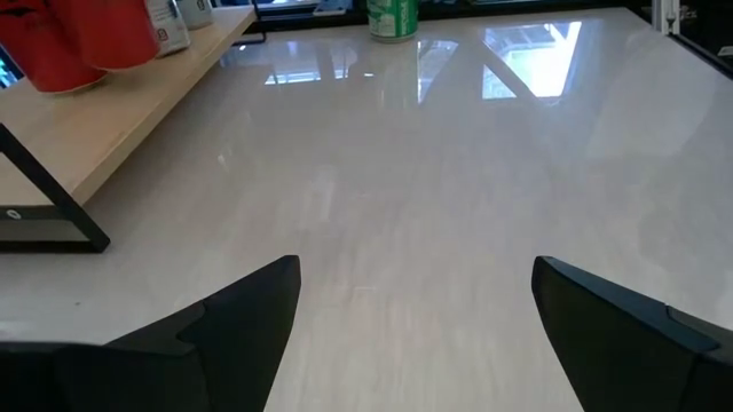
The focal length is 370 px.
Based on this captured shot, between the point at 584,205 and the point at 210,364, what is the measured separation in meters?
0.253

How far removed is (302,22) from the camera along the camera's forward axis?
1.805 ft

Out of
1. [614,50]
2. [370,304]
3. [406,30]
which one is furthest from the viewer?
[406,30]

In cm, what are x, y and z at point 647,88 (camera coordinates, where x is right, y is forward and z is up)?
(26.4, 34.9, 11.5)

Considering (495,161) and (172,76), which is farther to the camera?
(172,76)

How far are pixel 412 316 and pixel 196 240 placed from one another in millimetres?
156

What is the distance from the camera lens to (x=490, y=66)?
408 millimetres

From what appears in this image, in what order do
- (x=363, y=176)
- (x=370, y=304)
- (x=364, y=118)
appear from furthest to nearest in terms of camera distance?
(x=364, y=118) → (x=363, y=176) → (x=370, y=304)

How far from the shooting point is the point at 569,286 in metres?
0.085

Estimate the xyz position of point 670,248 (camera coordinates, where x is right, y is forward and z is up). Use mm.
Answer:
(177, 215, -23)

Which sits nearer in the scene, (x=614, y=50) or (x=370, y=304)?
(x=370, y=304)

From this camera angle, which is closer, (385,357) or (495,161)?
(385,357)

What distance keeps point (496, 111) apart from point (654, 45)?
0.780ft

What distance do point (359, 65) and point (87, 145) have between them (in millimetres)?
289

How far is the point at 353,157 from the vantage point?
1.011 feet

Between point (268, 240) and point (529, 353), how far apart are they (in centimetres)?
16.7

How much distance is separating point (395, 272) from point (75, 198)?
0.671ft

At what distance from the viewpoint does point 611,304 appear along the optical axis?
2.88 inches

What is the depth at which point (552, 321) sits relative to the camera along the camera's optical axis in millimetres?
93

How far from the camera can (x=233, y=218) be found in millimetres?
266

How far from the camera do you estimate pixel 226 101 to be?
403 millimetres

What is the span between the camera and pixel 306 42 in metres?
0.513

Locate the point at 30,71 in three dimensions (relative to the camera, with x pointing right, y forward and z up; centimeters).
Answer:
(-29.2, 31.6, 11.9)
